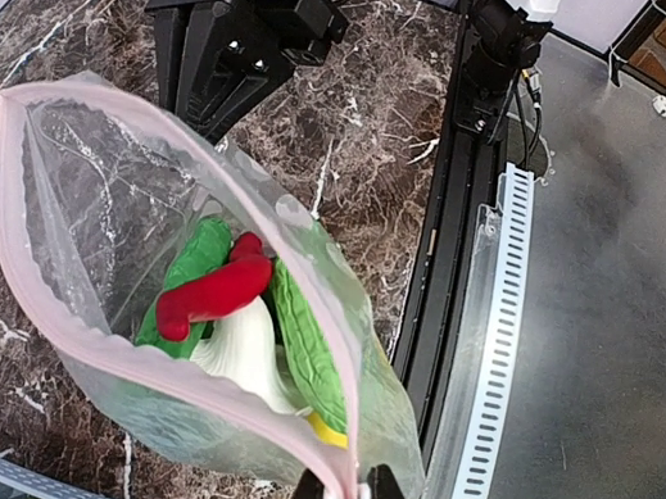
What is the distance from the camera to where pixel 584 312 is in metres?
0.443

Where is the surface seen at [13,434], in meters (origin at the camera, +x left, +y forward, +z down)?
(0.304, 0.316, 0.175)

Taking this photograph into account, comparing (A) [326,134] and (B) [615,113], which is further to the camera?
(B) [615,113]

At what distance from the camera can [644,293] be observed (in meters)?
0.467

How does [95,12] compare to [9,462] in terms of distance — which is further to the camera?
[95,12]

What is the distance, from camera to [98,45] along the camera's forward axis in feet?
1.587

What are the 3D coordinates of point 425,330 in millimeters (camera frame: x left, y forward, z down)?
(-89, 413, 78)

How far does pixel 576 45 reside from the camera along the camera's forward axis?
62.5 cm

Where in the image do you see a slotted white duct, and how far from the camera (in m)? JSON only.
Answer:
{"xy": [490, 364], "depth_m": 0.408}

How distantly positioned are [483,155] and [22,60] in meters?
0.624

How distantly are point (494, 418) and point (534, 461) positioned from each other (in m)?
0.067

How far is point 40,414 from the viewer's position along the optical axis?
1.079 ft

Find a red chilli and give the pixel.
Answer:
(214, 300)

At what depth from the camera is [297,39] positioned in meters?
0.207

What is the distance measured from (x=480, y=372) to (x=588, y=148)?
36.3 cm

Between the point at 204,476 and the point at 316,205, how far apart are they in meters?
0.279

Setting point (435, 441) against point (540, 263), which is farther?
point (540, 263)

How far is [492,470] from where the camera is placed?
0.370 metres

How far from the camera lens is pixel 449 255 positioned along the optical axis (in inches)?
17.51
